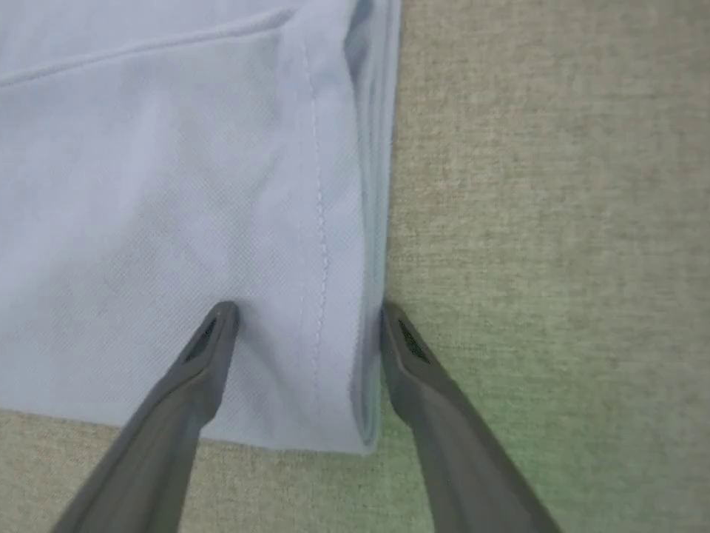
1. Would the surface at column 650, row 483 be more than 42 millimeters from the camera in this shot? (Y/N)
Y
2. Would the surface at column 28, row 478 be more than 47 millimeters from the camera in this shot? (Y/N)
Y
3. Would the surface at column 678, row 104 be more than 220 millimeters from the camera in this shot? (Y/N)
N
4. Would the surface at column 339, row 297 be more than 200 millimeters from the camera in this shot? (Y/N)
N
5. Would the surface at column 29, row 437 be more than 70 millimeters from the camera in this shot? (Y/N)
Y
